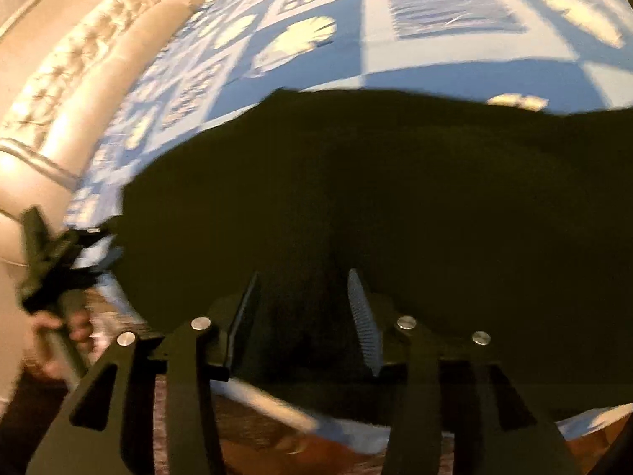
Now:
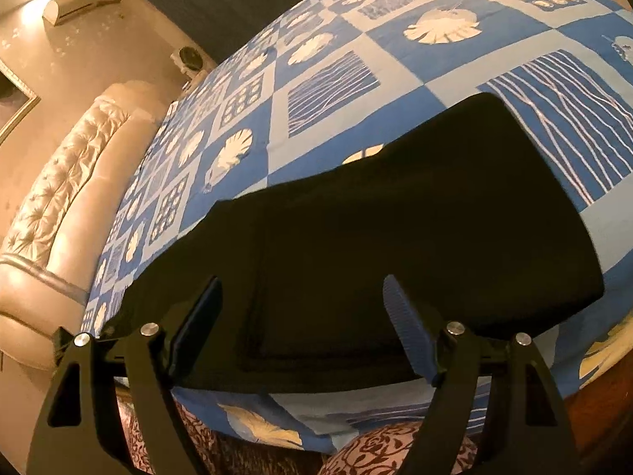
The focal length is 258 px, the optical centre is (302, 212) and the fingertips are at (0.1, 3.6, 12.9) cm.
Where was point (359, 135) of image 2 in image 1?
[507, 77]
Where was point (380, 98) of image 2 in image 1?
[531, 47]
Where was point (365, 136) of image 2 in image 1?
[517, 82]
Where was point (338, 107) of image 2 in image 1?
[469, 31]
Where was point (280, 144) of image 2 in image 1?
[382, 43]
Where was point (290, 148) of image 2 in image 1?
[399, 52]
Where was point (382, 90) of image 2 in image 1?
[534, 39]
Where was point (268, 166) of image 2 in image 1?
[363, 63]
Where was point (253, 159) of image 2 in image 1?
[337, 51]
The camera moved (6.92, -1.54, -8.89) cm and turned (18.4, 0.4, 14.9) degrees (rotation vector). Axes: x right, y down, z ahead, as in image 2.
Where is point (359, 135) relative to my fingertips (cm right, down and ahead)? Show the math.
In image 1: (507, 77)
Lens distortion: too large to triangulate
Estimated depth: about 24.5 cm
Right of the camera: about 5.7 cm
Down from the camera: about -7.6 cm
From the fingertips = (right, down, depth) - fingertips = (5.7, -7.6, 24.5) - (0.1, 3.6, 12.9) = (5.6, -11.2, 11.6) cm
Would closing now pinch that exact spot? no
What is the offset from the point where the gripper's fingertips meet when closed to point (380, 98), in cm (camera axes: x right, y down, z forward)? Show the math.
In image 1: (531, 47)
Lens distortion: too large to triangulate
Estimated depth: about 25.2 cm
Right of the camera: about 8.5 cm
Down from the camera: about -12.4 cm
From the fingertips = (right, down, depth) - fingertips = (8.5, -12.4, 25.2) - (0.1, 3.6, 12.9) = (8.4, -16.0, 12.3) cm
Would closing now pinch that exact spot? no
